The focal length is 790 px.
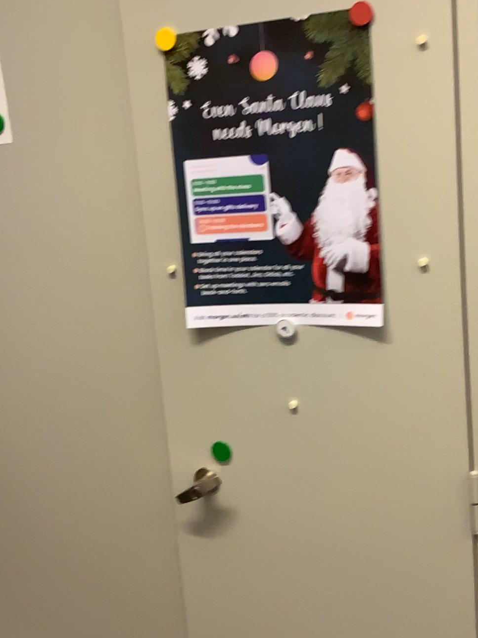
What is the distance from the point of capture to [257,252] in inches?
44.5

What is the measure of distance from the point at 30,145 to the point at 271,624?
85 cm

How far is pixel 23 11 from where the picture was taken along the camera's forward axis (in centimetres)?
121

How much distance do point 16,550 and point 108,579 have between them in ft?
0.67

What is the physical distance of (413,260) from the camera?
1057 mm

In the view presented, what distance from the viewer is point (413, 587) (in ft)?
3.83

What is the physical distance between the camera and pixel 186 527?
1.29 meters

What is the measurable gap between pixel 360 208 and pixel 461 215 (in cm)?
13

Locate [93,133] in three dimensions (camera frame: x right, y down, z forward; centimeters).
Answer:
(-22, -28, 120)

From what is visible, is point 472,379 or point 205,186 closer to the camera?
point 472,379

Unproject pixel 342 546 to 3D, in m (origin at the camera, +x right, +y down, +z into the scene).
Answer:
(0.15, 0.34, 1.19)

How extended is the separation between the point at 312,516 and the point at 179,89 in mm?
656

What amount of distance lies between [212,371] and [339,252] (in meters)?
0.27

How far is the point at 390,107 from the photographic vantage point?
3.35ft

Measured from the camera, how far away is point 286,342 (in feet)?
3.77

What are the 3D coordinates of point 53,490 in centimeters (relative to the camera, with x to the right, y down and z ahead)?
(-32, 30, 140)

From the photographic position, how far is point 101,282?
1256 millimetres

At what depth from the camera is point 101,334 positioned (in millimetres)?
1280

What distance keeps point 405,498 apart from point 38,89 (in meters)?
0.83
